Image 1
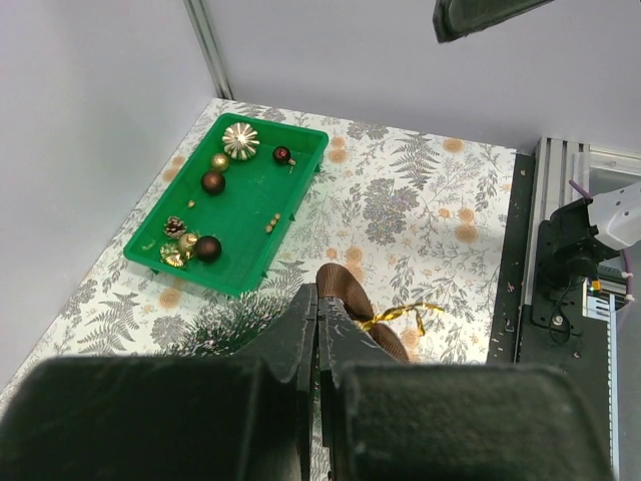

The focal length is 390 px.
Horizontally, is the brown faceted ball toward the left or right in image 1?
left
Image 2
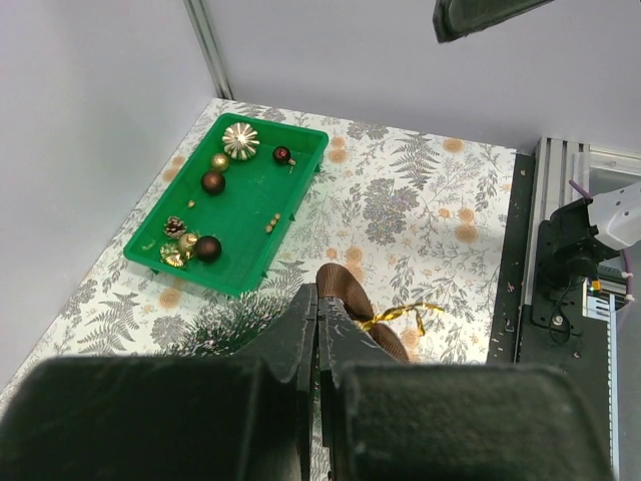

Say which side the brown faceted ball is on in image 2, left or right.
left
